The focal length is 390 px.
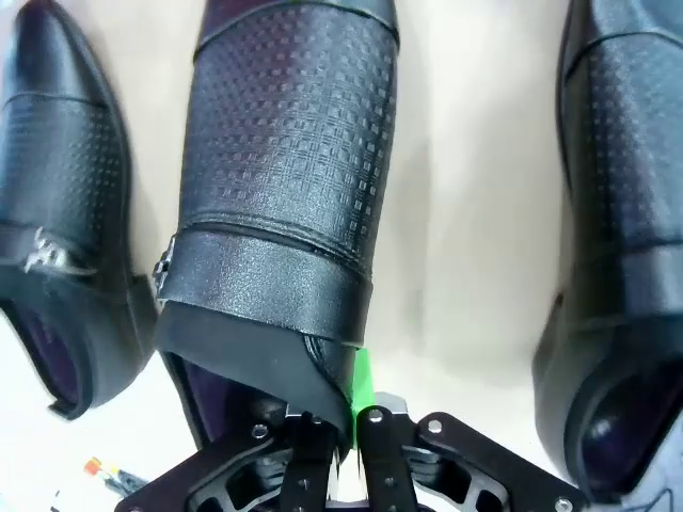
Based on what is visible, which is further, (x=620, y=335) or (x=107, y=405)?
(x=107, y=405)

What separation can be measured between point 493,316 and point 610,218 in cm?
10.7

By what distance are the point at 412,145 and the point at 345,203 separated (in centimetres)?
9.3

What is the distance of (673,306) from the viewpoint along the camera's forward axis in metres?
0.088

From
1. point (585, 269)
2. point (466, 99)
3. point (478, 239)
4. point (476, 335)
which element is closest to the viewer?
point (585, 269)

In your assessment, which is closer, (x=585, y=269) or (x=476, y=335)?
(x=585, y=269)

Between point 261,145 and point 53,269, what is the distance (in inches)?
6.20

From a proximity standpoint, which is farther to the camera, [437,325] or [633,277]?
[437,325]

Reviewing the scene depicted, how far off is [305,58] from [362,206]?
44mm

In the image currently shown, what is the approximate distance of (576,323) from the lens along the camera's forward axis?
131 mm

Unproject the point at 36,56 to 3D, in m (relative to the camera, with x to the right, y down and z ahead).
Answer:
(-0.175, -0.119, 0.148)

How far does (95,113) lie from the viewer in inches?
6.92

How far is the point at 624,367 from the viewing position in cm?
10.2

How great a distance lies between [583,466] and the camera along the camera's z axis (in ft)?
0.442

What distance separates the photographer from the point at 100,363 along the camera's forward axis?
202mm

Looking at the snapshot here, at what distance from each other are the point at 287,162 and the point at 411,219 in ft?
0.364

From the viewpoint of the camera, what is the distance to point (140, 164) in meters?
0.208

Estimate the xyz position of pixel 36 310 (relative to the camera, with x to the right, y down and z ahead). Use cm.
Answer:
(-16.6, 2.6, 16.4)

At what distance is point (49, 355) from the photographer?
0.202 m

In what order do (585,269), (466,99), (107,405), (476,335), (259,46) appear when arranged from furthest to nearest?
(107,405), (476,335), (466,99), (585,269), (259,46)

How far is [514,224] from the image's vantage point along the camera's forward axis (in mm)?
181

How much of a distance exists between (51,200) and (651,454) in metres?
0.333

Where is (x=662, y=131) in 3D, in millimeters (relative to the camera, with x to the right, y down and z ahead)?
(111, -45, 96)
